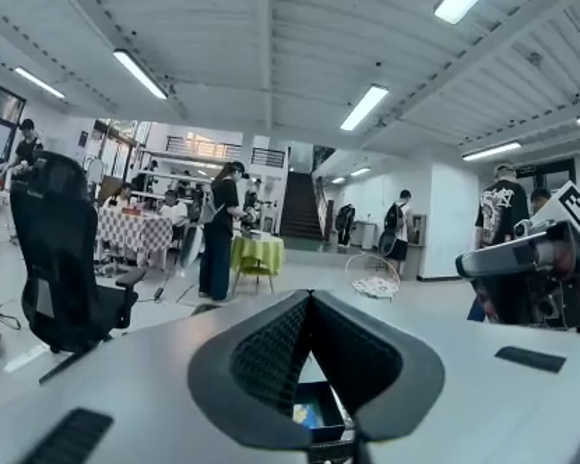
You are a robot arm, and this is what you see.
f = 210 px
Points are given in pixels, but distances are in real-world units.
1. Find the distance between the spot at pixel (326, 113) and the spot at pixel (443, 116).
78.8 in
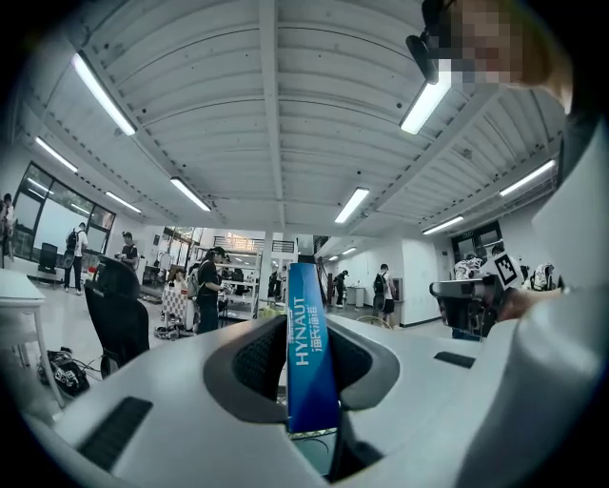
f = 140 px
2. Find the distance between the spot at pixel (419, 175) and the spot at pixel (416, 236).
104.5 in
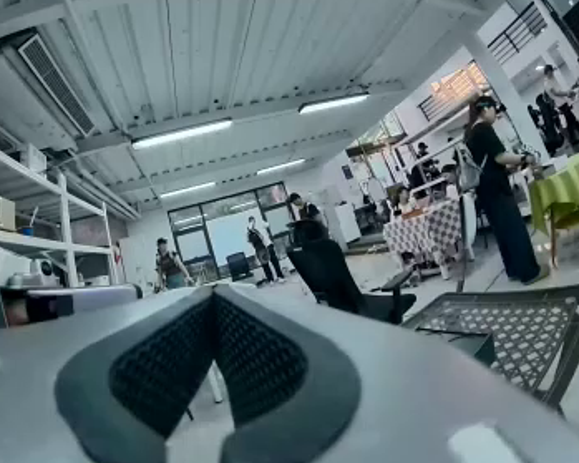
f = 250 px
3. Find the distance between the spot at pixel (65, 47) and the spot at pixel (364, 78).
150.0 in
